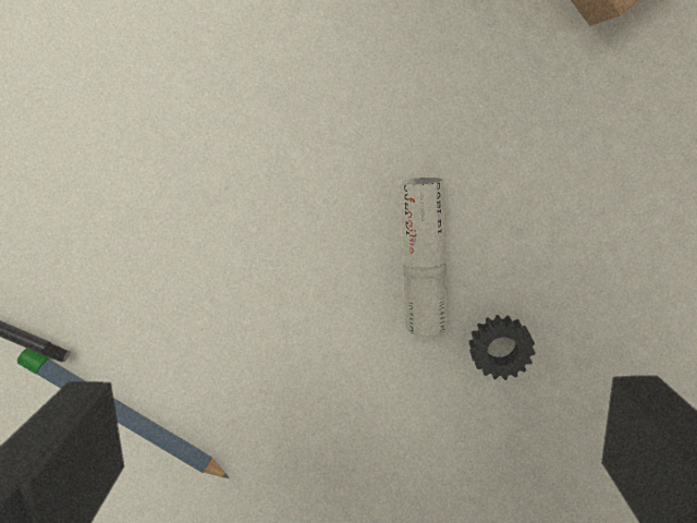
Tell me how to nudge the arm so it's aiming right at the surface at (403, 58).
0.018 m right, 0.059 m up.
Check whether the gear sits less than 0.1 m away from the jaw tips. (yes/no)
No.
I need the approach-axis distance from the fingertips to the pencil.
About 0.166 m.
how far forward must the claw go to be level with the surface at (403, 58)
About 0.169 m.
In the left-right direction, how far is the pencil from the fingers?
0.111 m left.
